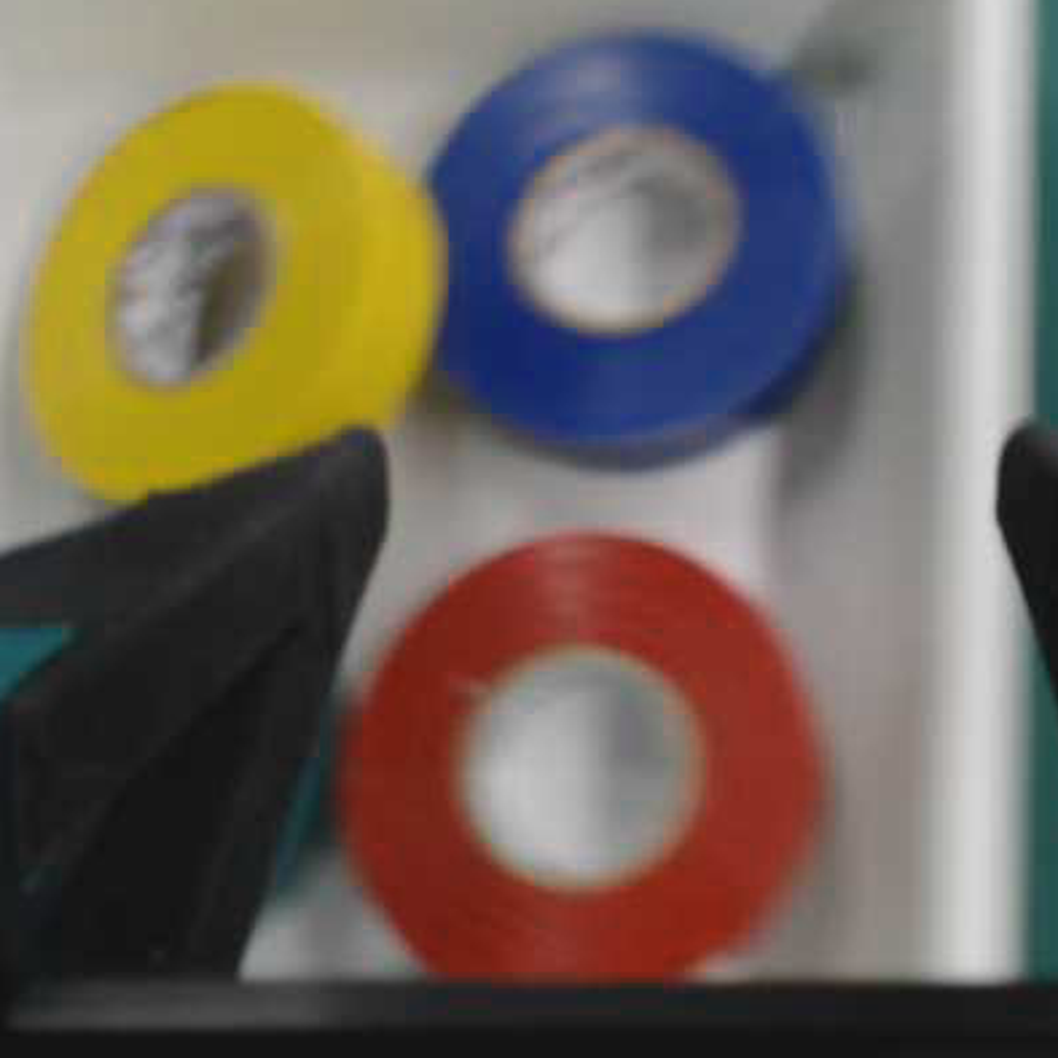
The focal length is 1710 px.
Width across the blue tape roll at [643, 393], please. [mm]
approx. 64 millimeters
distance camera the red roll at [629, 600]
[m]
approx. 0.263 meters
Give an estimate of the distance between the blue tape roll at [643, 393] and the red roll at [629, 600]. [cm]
approx. 3.3 centimeters
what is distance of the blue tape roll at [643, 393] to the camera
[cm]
approx. 27.2 centimeters
